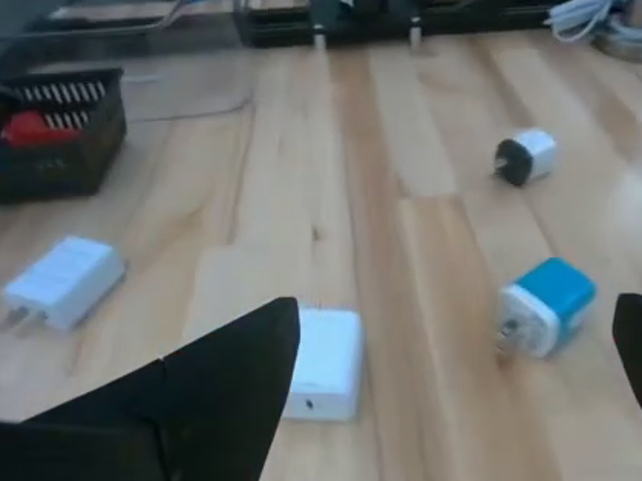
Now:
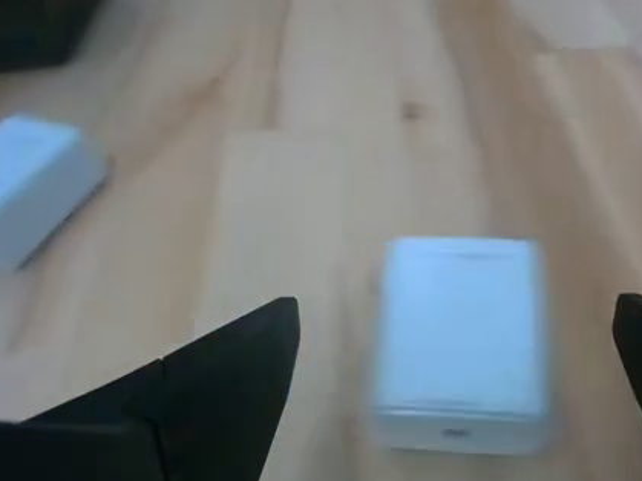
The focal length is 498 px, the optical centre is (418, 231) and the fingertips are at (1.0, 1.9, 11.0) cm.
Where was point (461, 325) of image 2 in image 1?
[317, 351]
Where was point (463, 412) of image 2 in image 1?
[313, 390]
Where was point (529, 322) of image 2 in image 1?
[350, 350]
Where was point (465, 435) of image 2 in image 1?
[315, 406]
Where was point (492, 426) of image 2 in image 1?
[326, 398]
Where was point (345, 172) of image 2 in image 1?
[274, 273]
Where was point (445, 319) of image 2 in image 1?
[310, 349]
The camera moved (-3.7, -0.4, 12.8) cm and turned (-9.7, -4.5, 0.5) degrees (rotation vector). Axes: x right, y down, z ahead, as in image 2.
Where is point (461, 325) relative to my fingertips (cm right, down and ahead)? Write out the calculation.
In image 1: (317, 351)
Lens distortion: small
Corrected for the turn = (317, 351) rotated by (9.7, 4.5, -0.5) degrees = (360, 264)
Shift in x = 360 − 461 = -101 px
Pixels from centre = 360 − 418 = -58 px
Depth = (focal length × move right − pixels from centre × move ahead) / shift = (498 × (-3.7) − (-58) × 12.8) / (-101) = (-1842.6 − (-742.4)) / (-101) = -1100.2 / (-101) = 10.9 cm
Right of the camera = (x − centre x) × depth / focal length = (461 − 418) × 10.9 / 498 = 0.9 cm
Down from the camera = (y − centre y) × depth / focal length = (325 − 231) × 10.9 / 498 = 2.1 cm
Offset = (right, down, depth) − fingertips = (0.9, 2.1, 10.9) − (1.0, 1.9, 11.0) = (-0.1, 0.2, -0.1) cm
Is that point where the fingertips would close? yes
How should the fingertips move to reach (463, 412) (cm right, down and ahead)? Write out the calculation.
In image 1: (313, 390)
Lens distortion: small
Corrected for the turn = (313, 390) rotated by (9.7, 4.5, -0.5) degrees = (357, 300)
Shift in y = 300 − 412 = -112 px
Pixels from centre = 300 − 231 = 69 px
Depth = (focal length × move down − pixels from centre × move ahead) / shift = (498 × (-0.4) − 69 × 12.8) / (-112) = (-199.2 − 883.2) / (-112) = -1082.4 / (-112) = 9.7 cm
Right of the camera = (x − centre x) × depth / focal length = (463 − 418) × 9.7 / 498 = 0.9 cm
Down from the camera = (y − centre y) × depth / focal length = (412 − 231) × 9.7 / 498 = 3.5 cm
Offset = (right, down, depth) − fingertips = (0.9, 3.5, 9.7) − (1.0, 1.9, 11.0) = (-0.1, 1.6, -1.3) cm
Is that point where the fingertips would close? maybe
